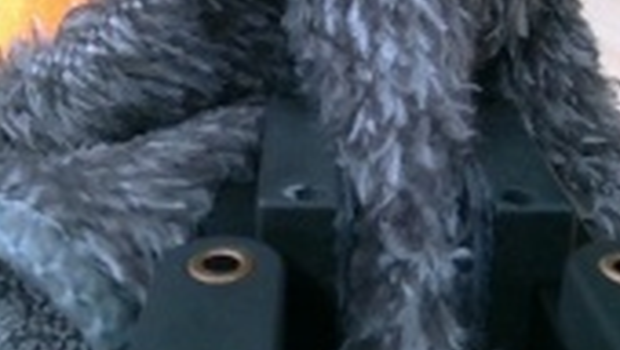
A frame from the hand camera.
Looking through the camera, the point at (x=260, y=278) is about 2.7 in away.
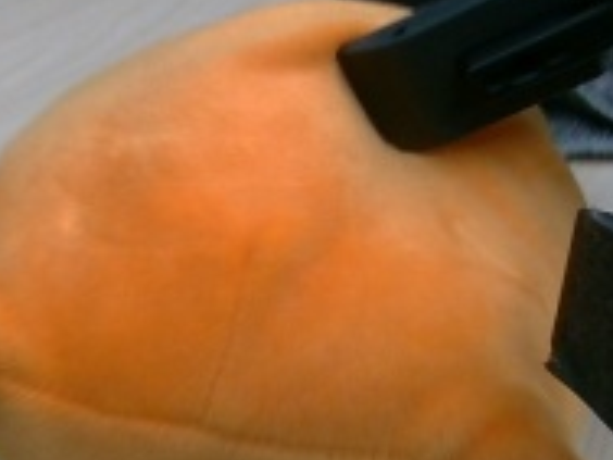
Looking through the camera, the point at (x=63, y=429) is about 3.5 in away.
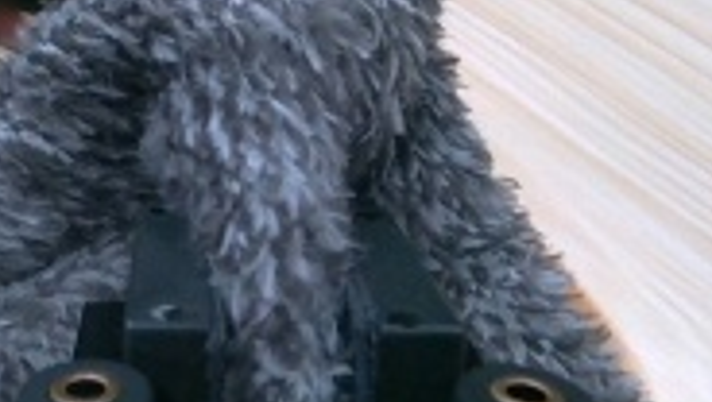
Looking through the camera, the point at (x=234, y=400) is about 3.0 in away.
